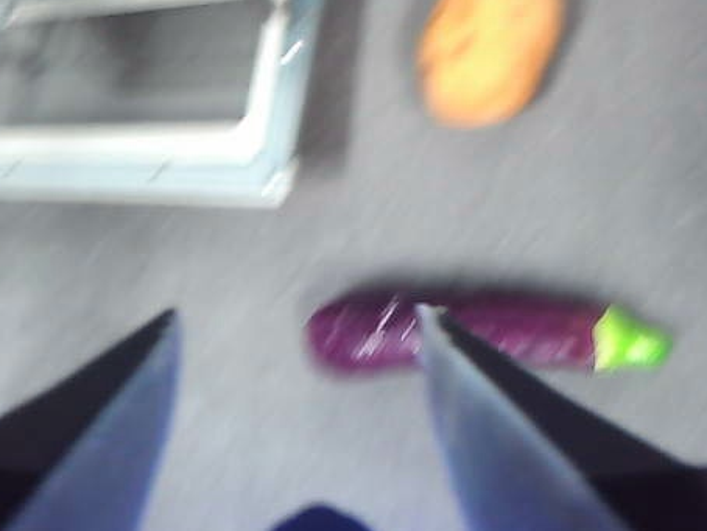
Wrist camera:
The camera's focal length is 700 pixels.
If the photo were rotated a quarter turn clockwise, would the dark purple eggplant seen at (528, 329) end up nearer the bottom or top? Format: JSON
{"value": "bottom"}
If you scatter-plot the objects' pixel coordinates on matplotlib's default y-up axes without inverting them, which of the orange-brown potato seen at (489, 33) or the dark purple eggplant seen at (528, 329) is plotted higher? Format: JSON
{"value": "the dark purple eggplant"}
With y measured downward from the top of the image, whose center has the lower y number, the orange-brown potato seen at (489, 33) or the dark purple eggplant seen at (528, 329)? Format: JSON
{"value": "the orange-brown potato"}
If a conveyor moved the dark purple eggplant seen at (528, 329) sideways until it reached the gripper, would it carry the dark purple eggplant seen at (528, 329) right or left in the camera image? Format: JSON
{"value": "left"}
